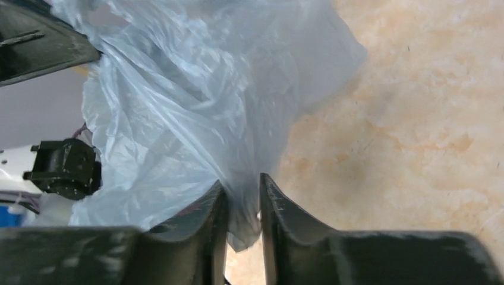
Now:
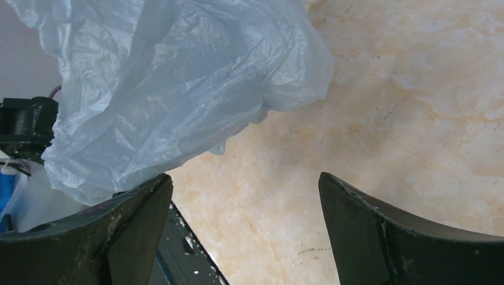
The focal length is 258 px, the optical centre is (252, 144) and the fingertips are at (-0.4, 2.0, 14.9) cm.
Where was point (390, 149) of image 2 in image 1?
[371, 173]
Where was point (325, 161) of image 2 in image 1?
[320, 185]
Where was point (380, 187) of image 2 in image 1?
[365, 203]
